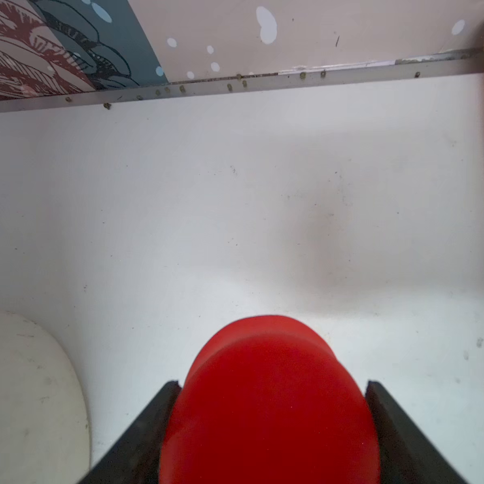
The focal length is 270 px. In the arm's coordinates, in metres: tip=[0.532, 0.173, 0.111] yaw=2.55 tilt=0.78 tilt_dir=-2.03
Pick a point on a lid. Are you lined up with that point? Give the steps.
Lid: at (260, 424)
Where the gripper would land, going straight down: (272, 395)
Error right in the image ≈ -0.001 m
Error up in the image ≈ -0.003 m
Image right, in the arm's axes = (cos(yaw), sin(yaw)) = (cos(2.55), sin(2.55)) = (-0.830, 0.558)
Image up, in the arm's axes = (-sin(yaw), cos(yaw)) = (-0.558, -0.830)
Move = error right × image right + error up × image up = -0.001 × (-0.830, 0.558) + (-0.003) × (-0.558, -0.830) = (0.003, 0.002) m
Goal = tip + move = (0.532, 0.173) + (0.003, 0.002) = (0.535, 0.175) m
Distance to move = √(0.003² + 0.002²) = 0.004 m
Lined up (within 0.02 m)? 0.004 < 0.02, so yes
